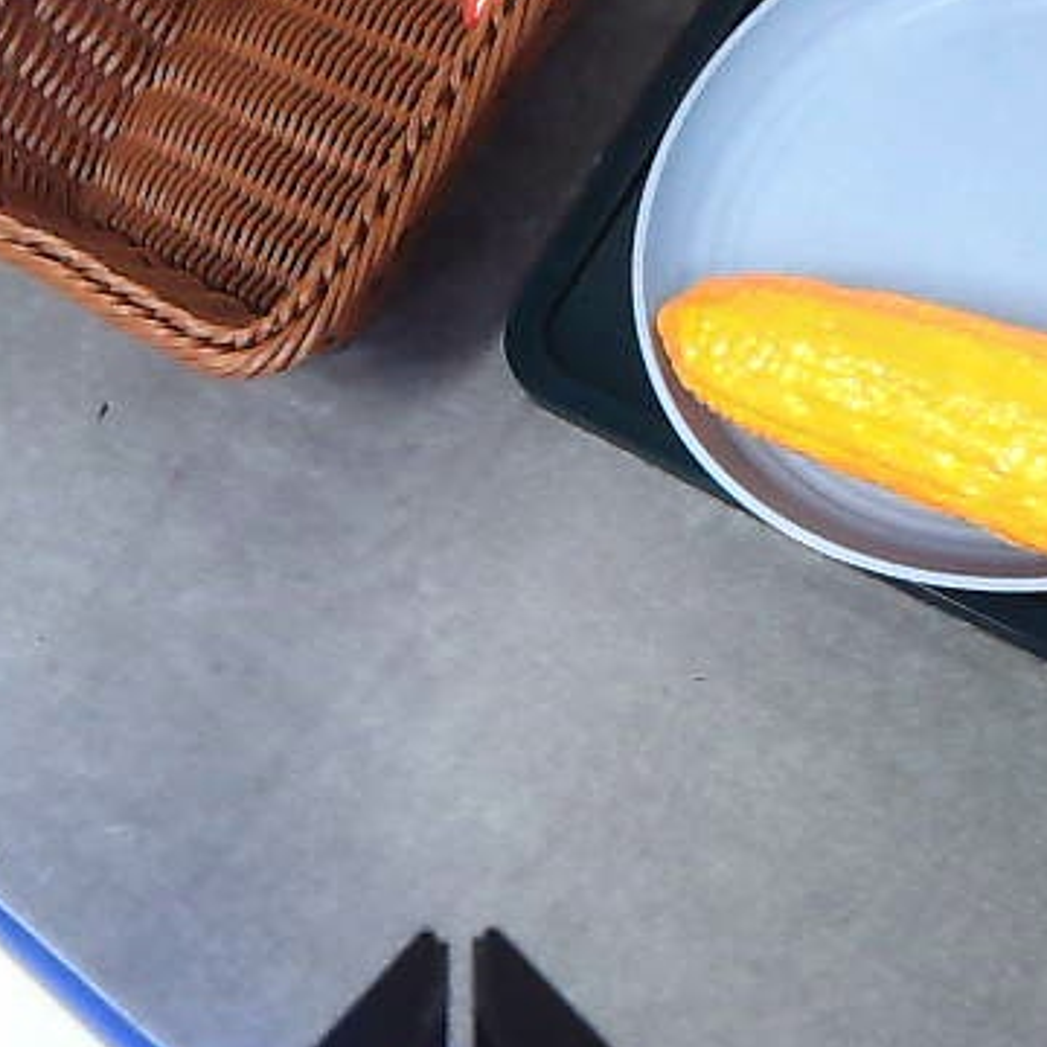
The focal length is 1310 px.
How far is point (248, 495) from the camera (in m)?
0.43
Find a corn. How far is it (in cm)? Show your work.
Pixel: (932, 414)
Opposite edges: (902, 495), (958, 308)
Apparent size = √((958 - 902)² + (495 - 308)²) = 195 px
True size ≈ 4.6 cm
Depth = focal length · true size / apparent size = 1310 · 4.6 / 195 = 30.9 cm
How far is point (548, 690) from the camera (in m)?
0.37
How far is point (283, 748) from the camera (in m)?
0.40
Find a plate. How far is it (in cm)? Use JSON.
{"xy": [812, 138], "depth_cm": 38.2}
